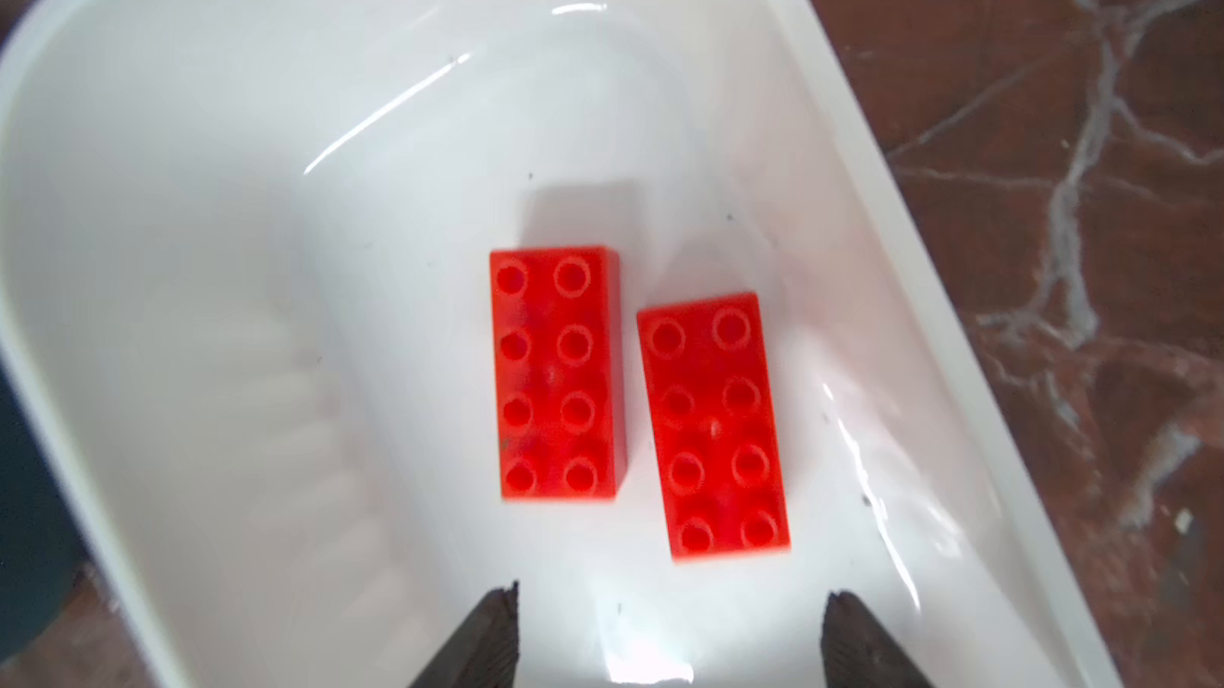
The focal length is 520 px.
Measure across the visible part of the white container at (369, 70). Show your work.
True size ≈ 16.4 cm
Edges: (113, 582), (906, 214)
Size in the image = √((906 − 113)² + (582 − 214)²) = 874 px
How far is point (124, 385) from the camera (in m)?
0.114
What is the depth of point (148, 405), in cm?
11.7
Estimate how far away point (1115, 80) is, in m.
0.139
